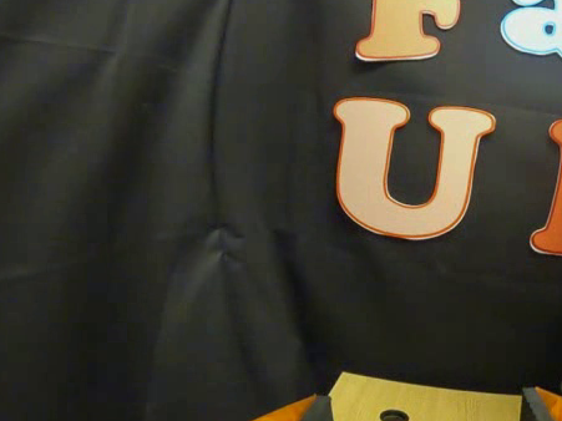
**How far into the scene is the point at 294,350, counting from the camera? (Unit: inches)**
Roughly 39 inches from the viewpoint.

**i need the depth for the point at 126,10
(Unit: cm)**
63 centimetres or so.

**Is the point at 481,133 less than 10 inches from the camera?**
no

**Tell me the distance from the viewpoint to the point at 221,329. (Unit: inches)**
Approximately 35 inches.

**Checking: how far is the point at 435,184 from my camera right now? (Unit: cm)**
The point at 435,184 sits about 75 centimetres away.

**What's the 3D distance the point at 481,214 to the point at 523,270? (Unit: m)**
approx 0.16 metres

